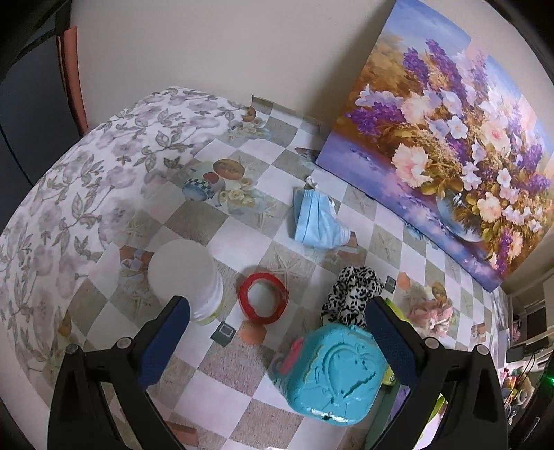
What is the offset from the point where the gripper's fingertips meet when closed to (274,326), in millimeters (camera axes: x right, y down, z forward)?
(-1, 66, 97)

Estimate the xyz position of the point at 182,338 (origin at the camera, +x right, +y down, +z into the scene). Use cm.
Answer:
(-10.1, 11.0, 19.7)

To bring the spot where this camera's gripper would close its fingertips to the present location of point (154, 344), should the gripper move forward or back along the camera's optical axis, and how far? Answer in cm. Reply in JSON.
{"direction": "back", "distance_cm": 6.3}

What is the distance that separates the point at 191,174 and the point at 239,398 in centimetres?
31.2

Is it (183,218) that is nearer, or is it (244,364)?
(244,364)

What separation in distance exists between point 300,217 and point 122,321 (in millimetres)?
260

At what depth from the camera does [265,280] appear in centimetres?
25.0

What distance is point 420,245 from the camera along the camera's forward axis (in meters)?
0.342

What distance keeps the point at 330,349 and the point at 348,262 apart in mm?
163

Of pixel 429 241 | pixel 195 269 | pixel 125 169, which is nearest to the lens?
pixel 195 269

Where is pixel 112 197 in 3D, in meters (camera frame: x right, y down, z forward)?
(-0.251, -0.061, 0.250)

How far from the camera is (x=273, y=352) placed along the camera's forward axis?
0.213 meters

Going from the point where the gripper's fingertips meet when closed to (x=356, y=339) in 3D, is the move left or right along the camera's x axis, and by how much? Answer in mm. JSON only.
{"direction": "right", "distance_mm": 67}

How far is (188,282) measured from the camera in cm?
13.2

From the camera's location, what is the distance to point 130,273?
8.36 inches

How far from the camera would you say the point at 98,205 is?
0.239 meters

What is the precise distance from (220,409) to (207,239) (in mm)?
206

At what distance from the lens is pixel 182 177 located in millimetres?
295

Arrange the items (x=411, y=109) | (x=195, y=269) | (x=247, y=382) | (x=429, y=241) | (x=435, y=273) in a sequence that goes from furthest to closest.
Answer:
(x=429, y=241) → (x=435, y=273) → (x=411, y=109) → (x=247, y=382) → (x=195, y=269)

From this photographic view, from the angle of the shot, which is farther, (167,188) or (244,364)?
(167,188)

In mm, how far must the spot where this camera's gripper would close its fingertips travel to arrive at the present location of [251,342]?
119

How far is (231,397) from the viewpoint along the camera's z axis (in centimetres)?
17.7

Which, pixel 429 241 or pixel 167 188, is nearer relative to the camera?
pixel 167 188

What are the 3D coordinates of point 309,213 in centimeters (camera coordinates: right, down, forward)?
(4.5, -3.2, 27.9)

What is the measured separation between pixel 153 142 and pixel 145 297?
0.283 meters

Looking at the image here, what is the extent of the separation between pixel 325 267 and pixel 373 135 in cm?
23.2

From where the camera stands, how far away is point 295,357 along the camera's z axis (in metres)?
0.168
